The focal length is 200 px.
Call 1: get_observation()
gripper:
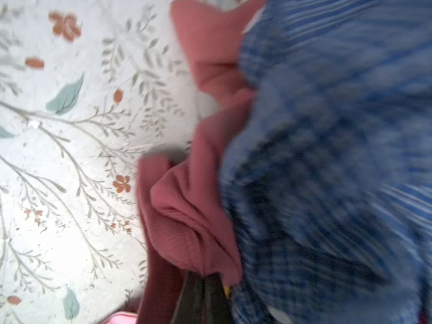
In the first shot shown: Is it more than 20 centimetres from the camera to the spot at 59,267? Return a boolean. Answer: false
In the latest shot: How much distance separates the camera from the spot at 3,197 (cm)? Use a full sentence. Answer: The camera sees the spot at 3,197 at a depth of 11.7 centimetres.
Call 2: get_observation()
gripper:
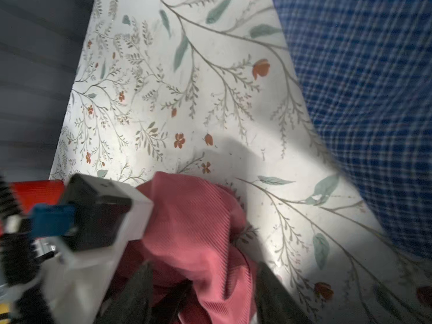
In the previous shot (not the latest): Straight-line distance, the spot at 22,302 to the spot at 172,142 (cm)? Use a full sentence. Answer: The direct distance between the spot at 22,302 and the spot at 172,142 works out to 15.0 centimetres.
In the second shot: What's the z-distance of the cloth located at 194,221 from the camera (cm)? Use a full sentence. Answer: From where the picture was taken, the cloth located at 194,221 is about 13.4 centimetres away.
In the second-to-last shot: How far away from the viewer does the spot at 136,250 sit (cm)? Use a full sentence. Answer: The z-distance from the camera to the spot at 136,250 is 16.5 centimetres.
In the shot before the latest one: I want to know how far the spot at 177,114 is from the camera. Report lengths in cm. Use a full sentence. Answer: Measured from the camera, the spot at 177,114 is 16.3 centimetres away.
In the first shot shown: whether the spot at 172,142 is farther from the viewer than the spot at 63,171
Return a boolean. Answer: true
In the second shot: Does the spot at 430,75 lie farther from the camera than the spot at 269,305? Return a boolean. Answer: true
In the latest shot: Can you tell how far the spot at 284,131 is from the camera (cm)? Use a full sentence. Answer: The distance from the camera to the spot at 284,131 comes out to 15.8 centimetres.
